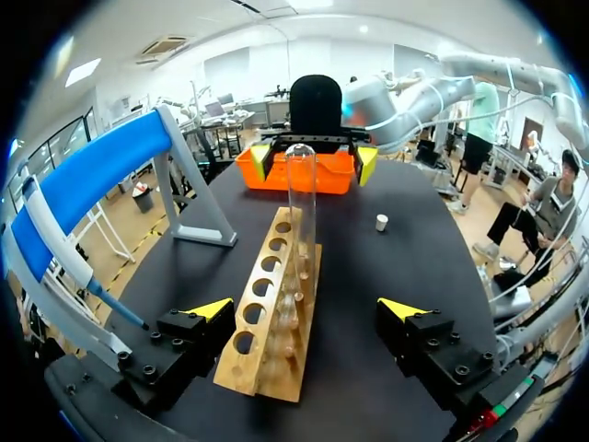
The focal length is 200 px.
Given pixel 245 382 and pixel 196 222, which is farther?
pixel 196 222

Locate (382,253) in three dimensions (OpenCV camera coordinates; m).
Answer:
(0.137, 0.041, 0.324)

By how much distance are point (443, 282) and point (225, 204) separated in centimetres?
49.2

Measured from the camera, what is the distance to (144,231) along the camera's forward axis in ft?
5.204

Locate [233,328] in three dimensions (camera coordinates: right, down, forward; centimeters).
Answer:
(-4.1, 5.6, 9.7)

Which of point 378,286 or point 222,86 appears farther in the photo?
point 222,86

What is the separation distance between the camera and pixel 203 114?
7.357 ft

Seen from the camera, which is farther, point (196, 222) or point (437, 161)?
point (437, 161)

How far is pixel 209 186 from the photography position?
53.1 centimetres

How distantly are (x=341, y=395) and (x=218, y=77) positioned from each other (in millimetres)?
6503

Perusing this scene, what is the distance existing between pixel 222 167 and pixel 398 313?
4.869 feet

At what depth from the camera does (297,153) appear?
123 mm

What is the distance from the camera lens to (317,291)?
275 mm

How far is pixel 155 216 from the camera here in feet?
5.838

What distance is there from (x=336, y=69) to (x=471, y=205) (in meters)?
4.178

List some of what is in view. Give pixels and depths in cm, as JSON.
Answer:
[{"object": "rack", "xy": [268, 318], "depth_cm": 16.2}]

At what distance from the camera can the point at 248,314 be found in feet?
0.814

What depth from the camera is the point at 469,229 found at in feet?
4.733
